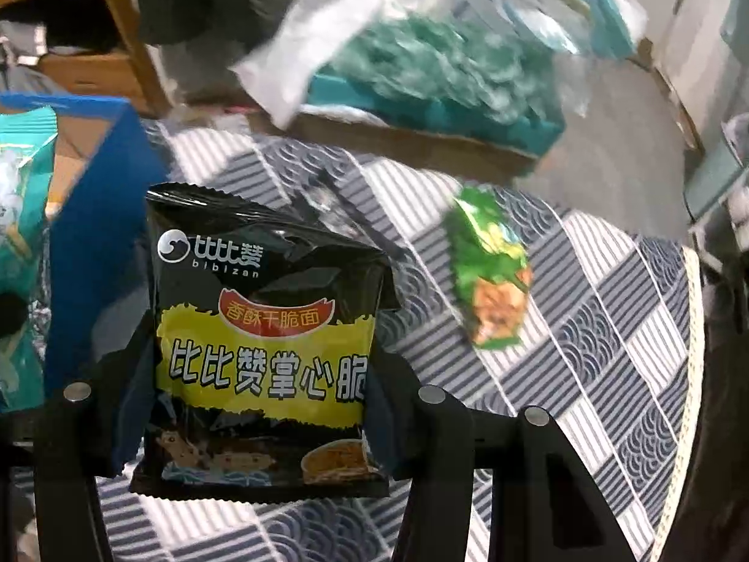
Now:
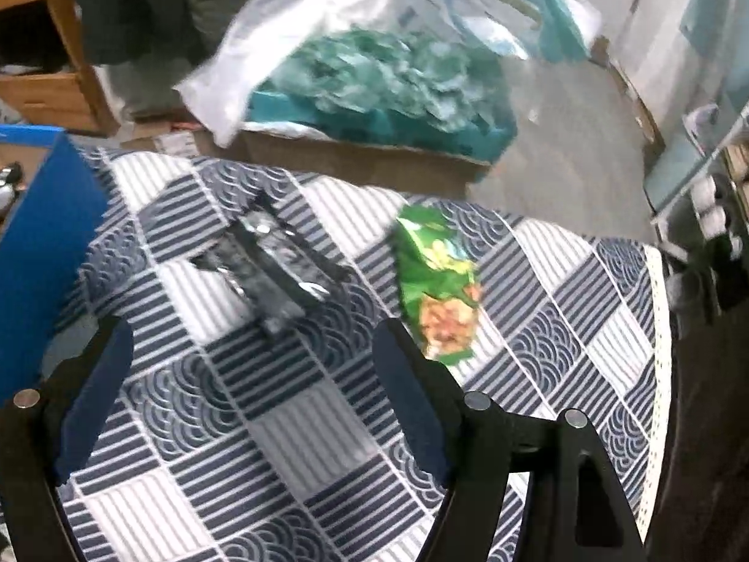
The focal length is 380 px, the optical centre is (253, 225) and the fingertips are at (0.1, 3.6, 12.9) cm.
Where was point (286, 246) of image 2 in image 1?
[347, 223]
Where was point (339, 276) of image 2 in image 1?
[396, 256]
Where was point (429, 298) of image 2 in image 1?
[482, 280]
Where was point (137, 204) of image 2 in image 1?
[197, 178]
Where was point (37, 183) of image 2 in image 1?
[99, 154]
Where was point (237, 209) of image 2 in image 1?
[297, 186]
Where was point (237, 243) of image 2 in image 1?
[298, 218]
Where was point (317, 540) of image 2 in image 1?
[358, 520]
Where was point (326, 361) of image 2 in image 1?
[380, 339]
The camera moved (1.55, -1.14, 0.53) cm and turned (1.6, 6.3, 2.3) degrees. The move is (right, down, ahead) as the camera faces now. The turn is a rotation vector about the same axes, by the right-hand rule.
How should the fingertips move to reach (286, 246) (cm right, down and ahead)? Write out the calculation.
Same point in image 1: (347, 223)
Lens distortion: too large to triangulate
Depth by eye ≈ 29.8 cm
Right of the camera = (x - centre x) × depth / focal length = (286 - 253) × 29.8 / 380 = 2.6 cm
Down from the camera = (y - centre y) × depth / focal length = (246 - 225) × 29.8 / 380 = 1.6 cm
From the fingertips = (right, down, depth) - fingertips = (2.6, 1.6, 29.8) - (0.1, 3.6, 12.9) = (2.5, -2.0, 16.9) cm
Between the fingers? no
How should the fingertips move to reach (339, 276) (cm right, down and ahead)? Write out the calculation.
Same point in image 1: (396, 256)
Lens distortion: small
With the camera's turn undone = (396, 256) rotated by (-1.6, -6.3, -2.3) degrees = (352, 261)
Parallax in y = 261 - 276 = -15 px
Pixels from centre = 261 - 225 = 36 px
Depth = (focal length × move down - pixels from centre × move ahead) / parallax = (380 × (-1.14) - 36 × 0.53) / (-15) = (-433.2 - 19.08) / (-15) = -452.28 / (-15) = 30.2 cm
Right of the camera ≈ 7.0 cm
Down from the camera ≈ 4.1 cm
From the fingertips = (right, down, depth) - fingertips = (7.0, 4.1, 30.2) - (0.1, 3.6, 12.9) = (6.9, 0.5, 17.3) cm
Between the fingers? no
